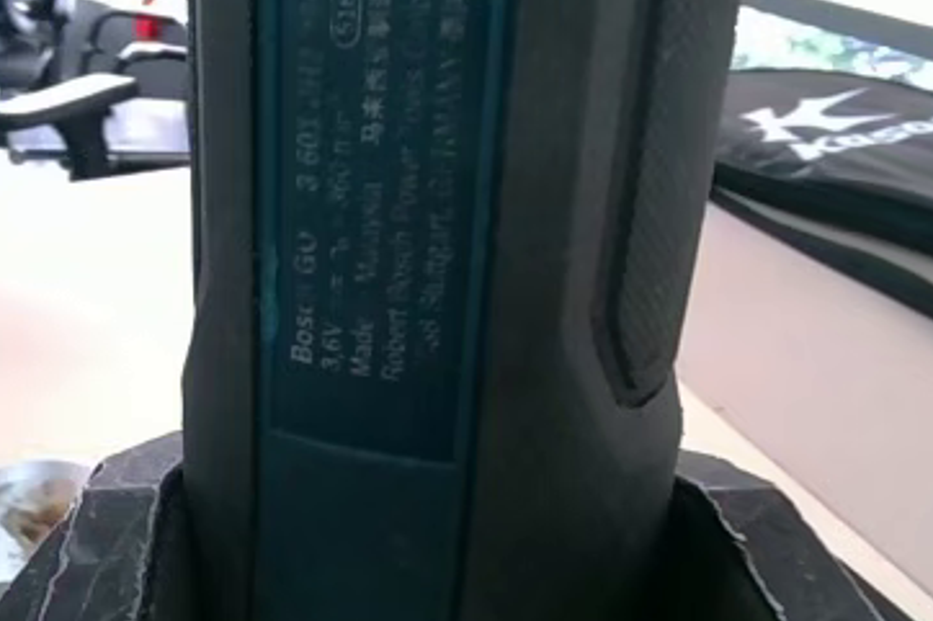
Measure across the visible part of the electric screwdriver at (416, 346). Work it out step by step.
Real size ≈ 3.2 cm
Edges: (192, 346), (676, 348)
Size in the image = sqrt((676 - 192)^2 + (348 - 346)^2) = 484 px
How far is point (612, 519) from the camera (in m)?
0.07
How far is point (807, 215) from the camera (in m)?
0.63
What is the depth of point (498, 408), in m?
0.06
